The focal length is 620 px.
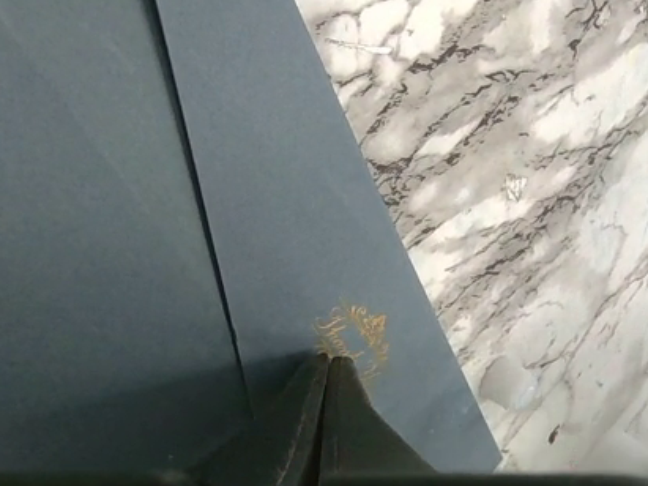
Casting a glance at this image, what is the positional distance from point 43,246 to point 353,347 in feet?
0.27

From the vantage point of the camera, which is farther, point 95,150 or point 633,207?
point 633,207

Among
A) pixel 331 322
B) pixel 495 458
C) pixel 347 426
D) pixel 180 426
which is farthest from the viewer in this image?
pixel 495 458

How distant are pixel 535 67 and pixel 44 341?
0.456ft

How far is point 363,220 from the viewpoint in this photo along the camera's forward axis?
145 millimetres

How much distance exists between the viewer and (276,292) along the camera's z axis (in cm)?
13.3

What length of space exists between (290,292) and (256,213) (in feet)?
0.07

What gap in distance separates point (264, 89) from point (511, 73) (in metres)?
0.08

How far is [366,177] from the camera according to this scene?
142 mm

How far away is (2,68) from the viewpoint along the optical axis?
0.09 metres

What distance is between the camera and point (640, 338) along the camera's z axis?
297mm

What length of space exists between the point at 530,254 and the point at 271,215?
0.11 meters

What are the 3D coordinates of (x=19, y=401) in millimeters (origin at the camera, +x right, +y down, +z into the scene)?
(-51, 27, 104)

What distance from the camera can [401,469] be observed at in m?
0.08

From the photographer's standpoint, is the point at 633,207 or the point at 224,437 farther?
the point at 633,207

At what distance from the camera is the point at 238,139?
116 mm

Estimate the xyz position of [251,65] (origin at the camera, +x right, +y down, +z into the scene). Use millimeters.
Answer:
(-13, -31, 114)

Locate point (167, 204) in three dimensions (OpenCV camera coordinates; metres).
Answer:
(-0.028, -0.007, 0.112)

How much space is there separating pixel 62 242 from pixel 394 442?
2.42 inches

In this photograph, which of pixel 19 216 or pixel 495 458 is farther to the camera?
pixel 495 458

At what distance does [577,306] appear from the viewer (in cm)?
23.9

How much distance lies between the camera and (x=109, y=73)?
0.327ft

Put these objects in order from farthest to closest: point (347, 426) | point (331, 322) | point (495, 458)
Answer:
point (495, 458) > point (331, 322) > point (347, 426)
